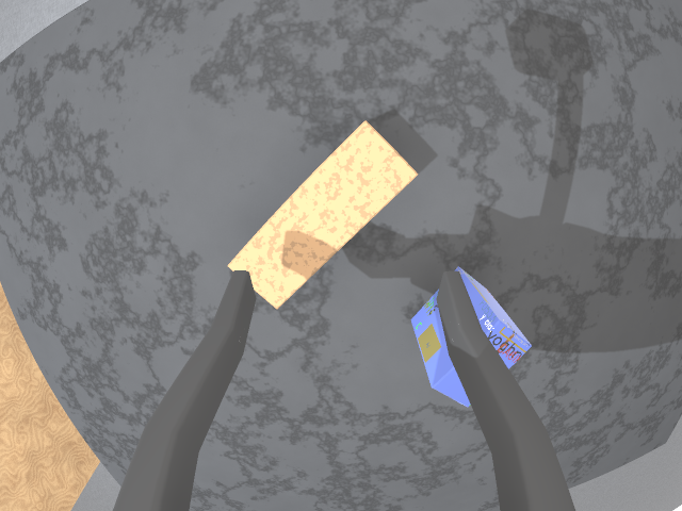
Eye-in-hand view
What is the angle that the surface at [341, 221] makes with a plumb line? 90°
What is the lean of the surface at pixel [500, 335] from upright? 90°
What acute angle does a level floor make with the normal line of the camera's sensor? 70°
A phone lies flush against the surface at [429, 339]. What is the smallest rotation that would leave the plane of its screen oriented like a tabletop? 90°
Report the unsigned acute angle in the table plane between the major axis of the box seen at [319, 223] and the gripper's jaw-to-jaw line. 45°
